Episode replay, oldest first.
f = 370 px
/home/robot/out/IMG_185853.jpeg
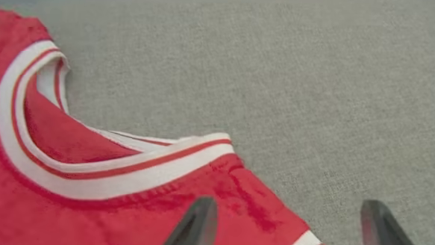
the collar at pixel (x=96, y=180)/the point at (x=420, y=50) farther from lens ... The point at (x=420, y=50).
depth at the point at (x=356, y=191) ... 18.2 centimeters.
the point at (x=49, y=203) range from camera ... 19.5 centimeters.
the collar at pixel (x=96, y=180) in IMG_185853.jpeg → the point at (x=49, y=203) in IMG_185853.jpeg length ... 2.7 centimeters.
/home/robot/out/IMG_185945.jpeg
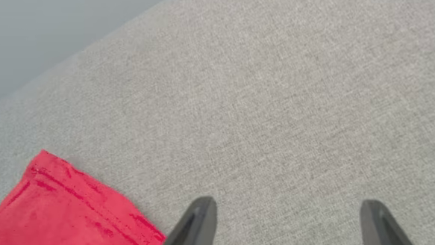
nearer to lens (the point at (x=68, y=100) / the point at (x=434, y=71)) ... The point at (x=434, y=71).
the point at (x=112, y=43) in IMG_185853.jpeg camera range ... 30.0 centimeters.
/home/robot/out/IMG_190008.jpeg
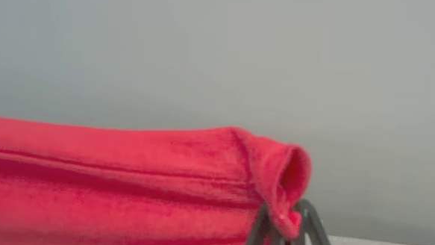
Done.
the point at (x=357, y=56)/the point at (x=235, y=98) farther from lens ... The point at (x=235, y=98).
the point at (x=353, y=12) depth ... 34.3 centimeters.
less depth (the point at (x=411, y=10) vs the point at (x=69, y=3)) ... The point at (x=411, y=10).
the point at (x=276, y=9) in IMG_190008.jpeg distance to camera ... 36.6 centimeters.
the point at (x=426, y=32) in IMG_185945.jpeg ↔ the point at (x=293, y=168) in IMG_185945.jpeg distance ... 11.8 centimeters.
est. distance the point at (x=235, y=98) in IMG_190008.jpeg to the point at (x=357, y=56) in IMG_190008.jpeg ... 15.2 centimeters.
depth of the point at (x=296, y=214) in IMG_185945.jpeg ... 18.0 centimeters.
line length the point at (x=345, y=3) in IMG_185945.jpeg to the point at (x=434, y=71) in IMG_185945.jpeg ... 9.1 centimeters.
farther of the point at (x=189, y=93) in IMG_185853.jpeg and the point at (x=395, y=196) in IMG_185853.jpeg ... The point at (x=189, y=93) in IMG_185853.jpeg.
